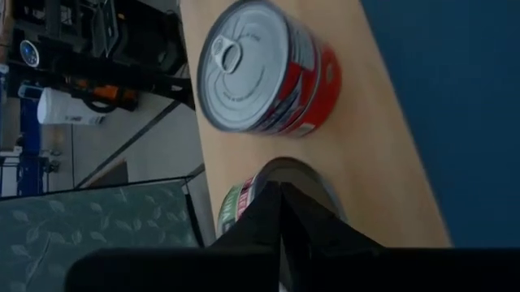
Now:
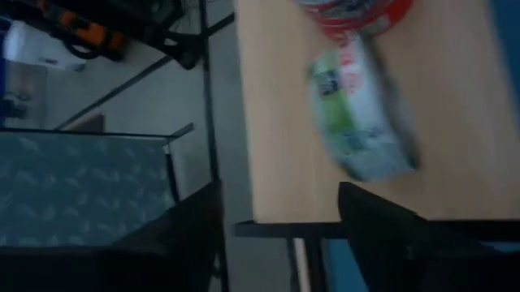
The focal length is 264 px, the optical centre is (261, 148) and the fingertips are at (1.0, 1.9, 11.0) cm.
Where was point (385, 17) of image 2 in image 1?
[306, 123]
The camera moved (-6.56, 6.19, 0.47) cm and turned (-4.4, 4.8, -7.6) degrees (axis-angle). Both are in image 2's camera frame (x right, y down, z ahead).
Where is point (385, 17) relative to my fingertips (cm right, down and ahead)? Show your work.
Match in image 1: (306, 123)
Lens distortion: small
Without the rotation = (306, 123) rotated by (4.4, -4.8, 7.6) degrees = (288, 108)
Disparity in x = 288 - 385 = -97 px
Pixels from centre = 288 - 261 = 27 px
Depth = (focal length * move right - pixels from centre * move ahead) / disparity = (264 * (-6.56) - 27 * 0.47) / (-97) = (-1731.84 - 12.69) / (-97) = -1744.53 / (-97) = 18.0 cm
Right of the camera: about 8.5 cm
Down from the camera: about -9.1 cm
From the fingertips = (right, down, depth) - fingertips = (8.5, -9.1, 18.0) - (1.0, 1.9, 11.0) = (7.5, -11.0, 7.0) cm
Between the fingers? no
